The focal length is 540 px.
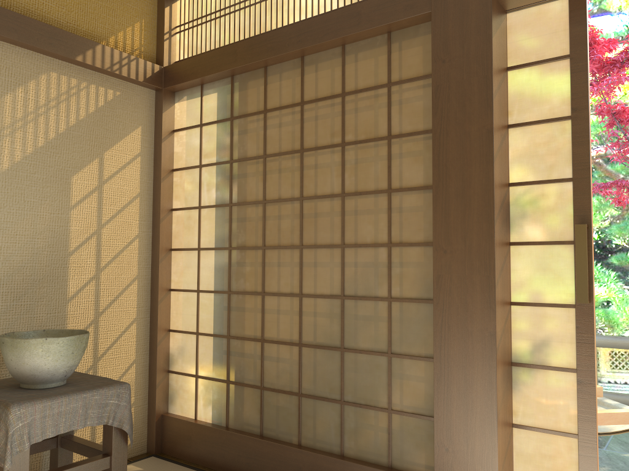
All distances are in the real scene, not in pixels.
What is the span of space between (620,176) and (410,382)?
6.39m

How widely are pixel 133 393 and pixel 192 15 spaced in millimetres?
2341

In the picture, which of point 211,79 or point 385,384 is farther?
point 211,79

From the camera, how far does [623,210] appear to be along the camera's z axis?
24.1 feet

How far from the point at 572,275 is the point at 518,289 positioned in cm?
22

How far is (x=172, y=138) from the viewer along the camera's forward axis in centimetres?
343

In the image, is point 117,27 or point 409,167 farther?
point 117,27

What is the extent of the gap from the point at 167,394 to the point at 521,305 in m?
2.18

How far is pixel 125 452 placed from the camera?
95.7 inches

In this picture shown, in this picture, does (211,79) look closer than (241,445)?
No

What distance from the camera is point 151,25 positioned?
11.2ft

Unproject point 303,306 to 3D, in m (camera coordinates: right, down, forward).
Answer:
(-0.05, 0.36, 2.77)

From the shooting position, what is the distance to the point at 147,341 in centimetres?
332

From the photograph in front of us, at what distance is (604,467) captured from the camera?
11.0 feet

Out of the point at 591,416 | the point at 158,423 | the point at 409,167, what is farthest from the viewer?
the point at 158,423

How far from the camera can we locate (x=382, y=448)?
247 centimetres

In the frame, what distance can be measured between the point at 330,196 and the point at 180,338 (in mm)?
1351

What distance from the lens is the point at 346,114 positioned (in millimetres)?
2677

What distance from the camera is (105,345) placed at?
309 cm

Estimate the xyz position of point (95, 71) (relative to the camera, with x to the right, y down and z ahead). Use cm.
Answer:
(-124, -93, 309)

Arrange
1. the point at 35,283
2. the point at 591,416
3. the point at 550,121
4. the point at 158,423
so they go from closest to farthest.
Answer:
the point at 591,416
the point at 550,121
the point at 35,283
the point at 158,423

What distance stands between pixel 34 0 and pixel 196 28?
0.90 metres

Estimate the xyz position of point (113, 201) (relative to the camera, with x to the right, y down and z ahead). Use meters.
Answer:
(-1.17, -0.20, 3.16)
